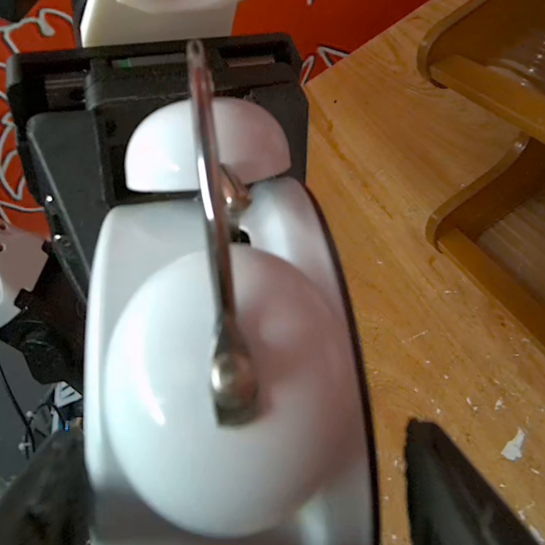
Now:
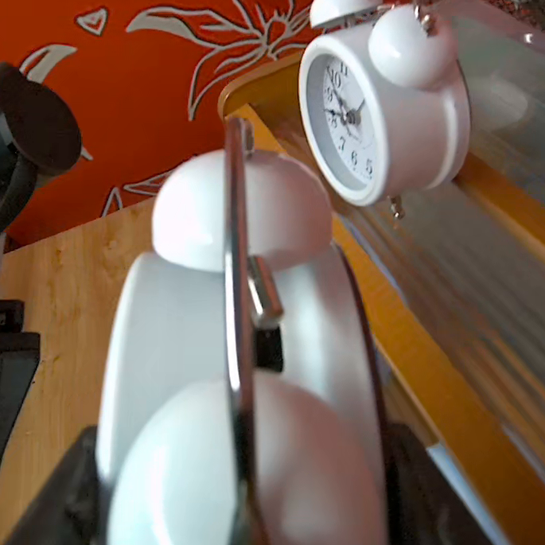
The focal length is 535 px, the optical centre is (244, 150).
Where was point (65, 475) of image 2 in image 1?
on the gripper
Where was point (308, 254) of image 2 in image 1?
moved
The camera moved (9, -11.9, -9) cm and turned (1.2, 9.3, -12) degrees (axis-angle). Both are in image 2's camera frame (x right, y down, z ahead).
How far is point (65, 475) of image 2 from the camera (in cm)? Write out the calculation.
In image 1: it moves with the camera, so can't triangulate
Estimated depth ≈ 8.0 cm
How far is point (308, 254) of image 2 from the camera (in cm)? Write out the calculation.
In image 1: it moved, so can't triangulate
Estimated depth ≈ 10.0 cm
